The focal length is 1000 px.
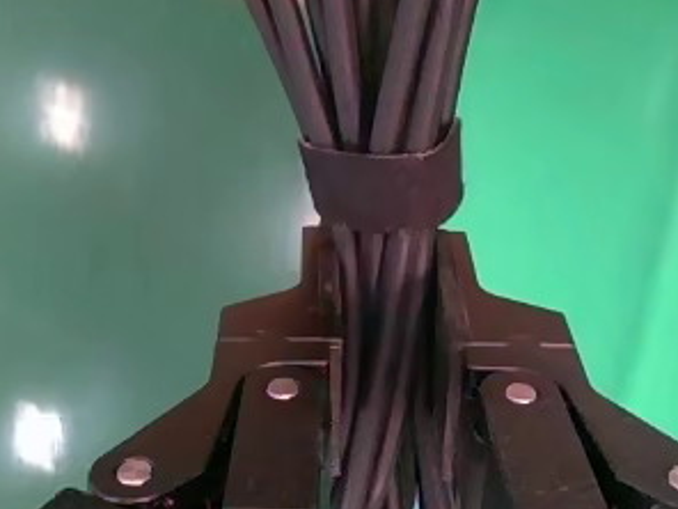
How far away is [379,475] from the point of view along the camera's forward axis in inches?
6.05

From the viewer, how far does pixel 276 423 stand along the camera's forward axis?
11.6cm

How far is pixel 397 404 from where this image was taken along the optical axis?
15.1cm

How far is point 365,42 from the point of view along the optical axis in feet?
0.436

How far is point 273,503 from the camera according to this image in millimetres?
101

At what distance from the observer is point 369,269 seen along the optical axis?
143mm

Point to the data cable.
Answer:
[369,28]

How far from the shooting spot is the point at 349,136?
0.137m

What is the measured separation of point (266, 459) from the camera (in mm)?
109
